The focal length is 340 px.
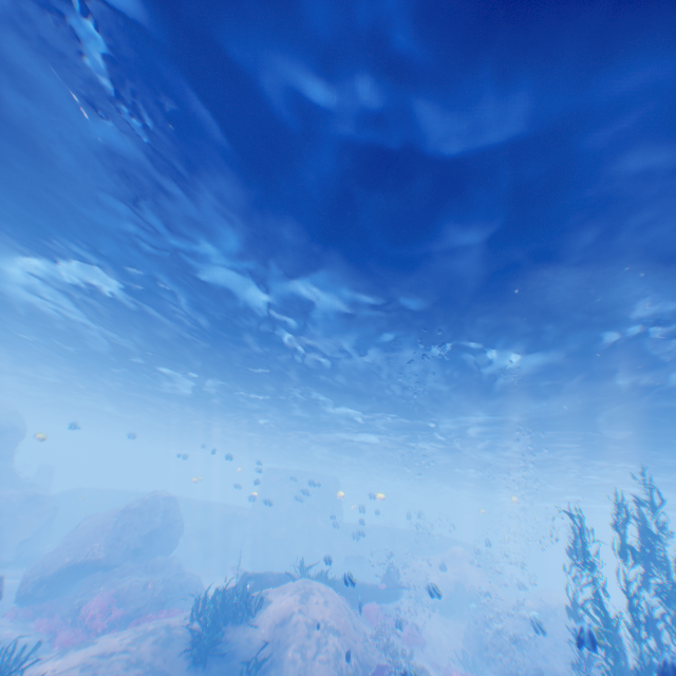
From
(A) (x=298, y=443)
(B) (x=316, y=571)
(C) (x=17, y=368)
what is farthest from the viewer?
(A) (x=298, y=443)

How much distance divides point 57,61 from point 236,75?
11.4ft

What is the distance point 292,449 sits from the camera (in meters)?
40.0

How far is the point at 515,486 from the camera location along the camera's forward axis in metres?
38.0

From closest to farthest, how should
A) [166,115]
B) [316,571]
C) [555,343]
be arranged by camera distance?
[166,115] → [555,343] → [316,571]

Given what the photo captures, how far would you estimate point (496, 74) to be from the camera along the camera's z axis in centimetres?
543

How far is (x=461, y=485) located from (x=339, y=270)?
140ft

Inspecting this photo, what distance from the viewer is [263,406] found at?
2519cm

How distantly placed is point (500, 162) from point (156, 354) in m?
18.9

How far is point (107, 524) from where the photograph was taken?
19.2 meters

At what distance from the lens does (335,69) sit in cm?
572

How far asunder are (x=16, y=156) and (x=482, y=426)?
77.2 feet

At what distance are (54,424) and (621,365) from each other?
2837 inches

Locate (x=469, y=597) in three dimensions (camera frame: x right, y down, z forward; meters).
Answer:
(10.30, 20.32, 26.48)

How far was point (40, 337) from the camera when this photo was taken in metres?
19.8

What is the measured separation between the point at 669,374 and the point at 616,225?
344 inches

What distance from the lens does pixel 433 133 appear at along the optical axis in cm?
638

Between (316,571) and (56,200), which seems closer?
(56,200)

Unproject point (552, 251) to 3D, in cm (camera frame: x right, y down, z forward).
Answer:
(533, -213, 838)

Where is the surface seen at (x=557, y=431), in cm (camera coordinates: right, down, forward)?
(1286, 548, 1983)

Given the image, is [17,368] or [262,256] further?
[17,368]

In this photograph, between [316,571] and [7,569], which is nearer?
[316,571]

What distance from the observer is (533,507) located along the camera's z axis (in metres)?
51.4
